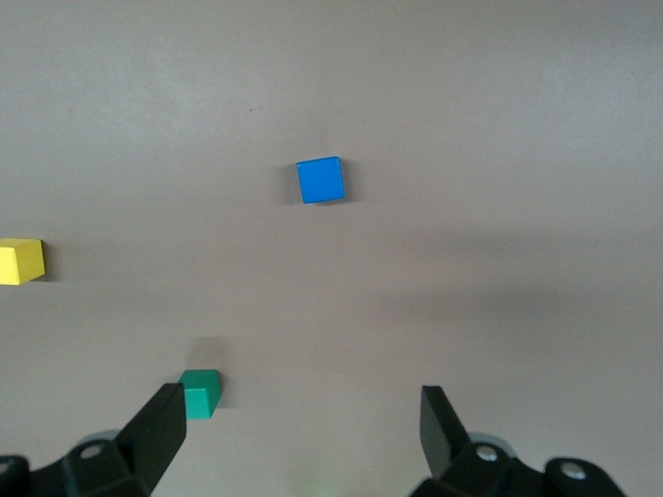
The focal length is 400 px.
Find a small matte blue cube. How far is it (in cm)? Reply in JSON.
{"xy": [321, 176], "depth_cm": 47.2}
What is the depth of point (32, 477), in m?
0.101
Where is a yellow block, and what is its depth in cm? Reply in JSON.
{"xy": [22, 256], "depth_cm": 51.0}
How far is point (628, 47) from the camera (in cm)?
48.2
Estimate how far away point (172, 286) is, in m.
0.561
